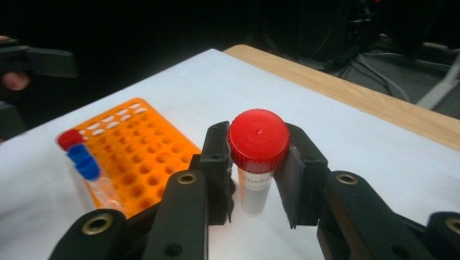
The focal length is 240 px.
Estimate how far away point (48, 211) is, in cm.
30.4
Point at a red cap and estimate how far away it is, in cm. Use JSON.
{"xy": [71, 138], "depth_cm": 22.0}
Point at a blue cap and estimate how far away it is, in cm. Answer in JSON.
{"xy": [87, 166], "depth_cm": 19.6}
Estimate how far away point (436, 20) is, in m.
1.229
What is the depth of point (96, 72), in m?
0.924
